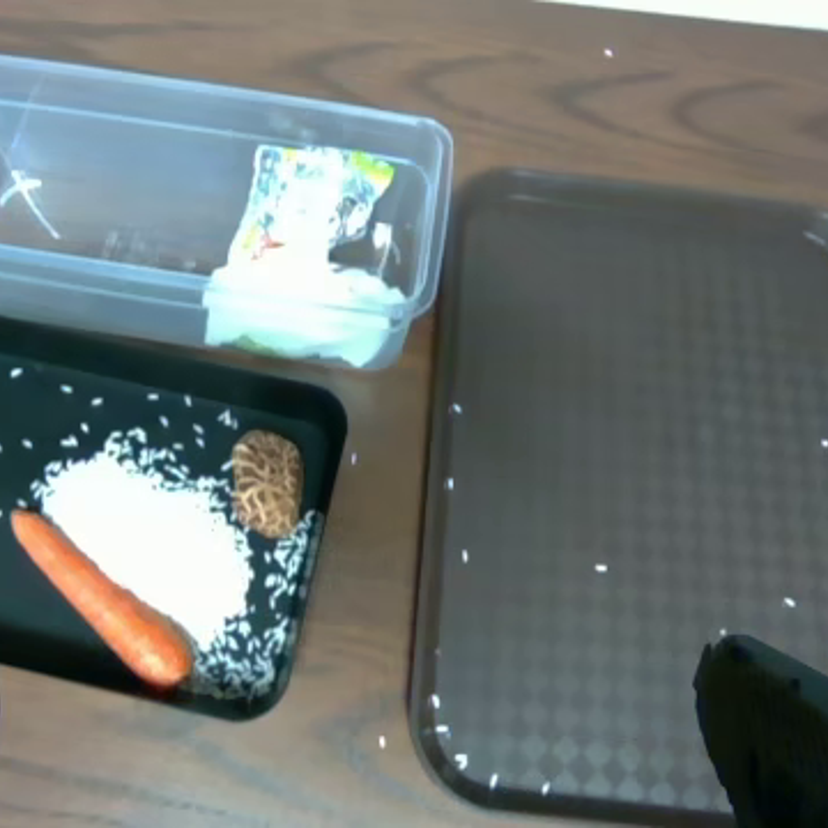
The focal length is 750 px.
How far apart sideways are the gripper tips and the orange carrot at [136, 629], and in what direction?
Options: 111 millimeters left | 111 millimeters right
111 millimeters left
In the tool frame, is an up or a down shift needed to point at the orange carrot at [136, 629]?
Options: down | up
down
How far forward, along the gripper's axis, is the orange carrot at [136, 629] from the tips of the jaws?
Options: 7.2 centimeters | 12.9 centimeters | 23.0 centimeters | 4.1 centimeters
23.0 centimeters
